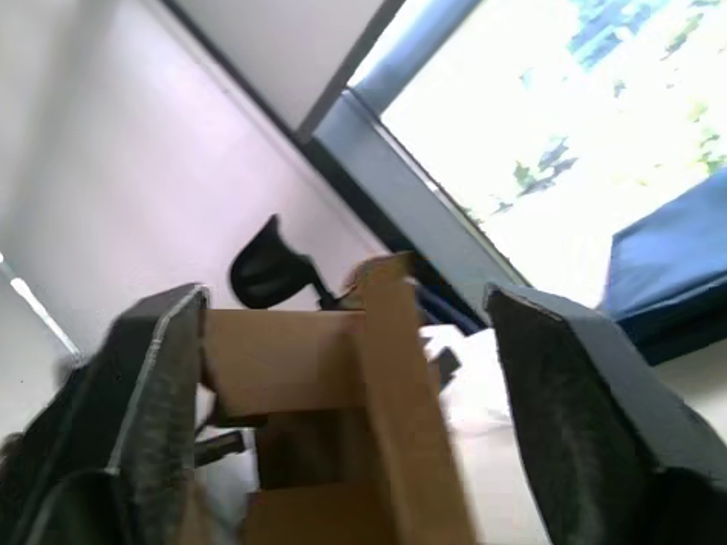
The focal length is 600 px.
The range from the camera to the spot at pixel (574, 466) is 7 centimeters.
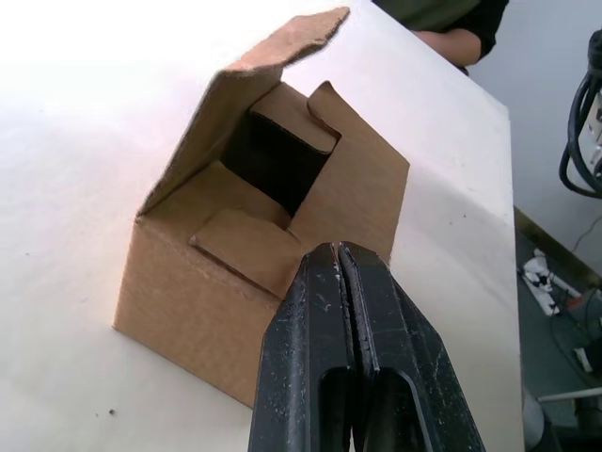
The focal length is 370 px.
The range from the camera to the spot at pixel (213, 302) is 10 centimeters.
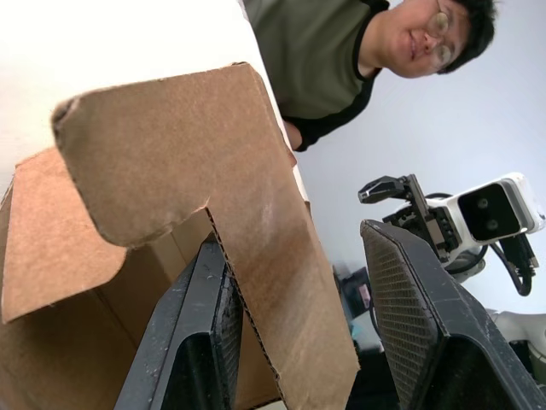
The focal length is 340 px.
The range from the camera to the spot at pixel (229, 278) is 7 centimeters.
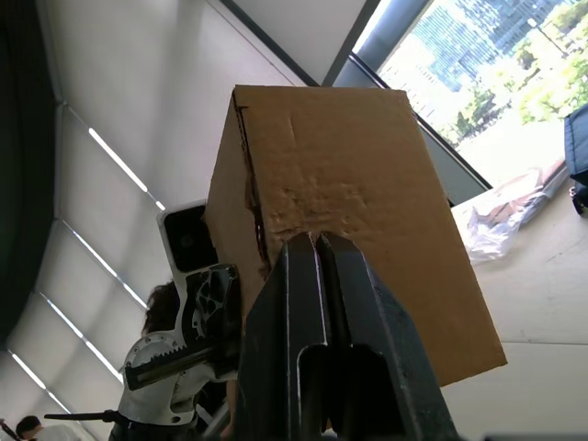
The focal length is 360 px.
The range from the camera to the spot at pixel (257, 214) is 11 centimeters.
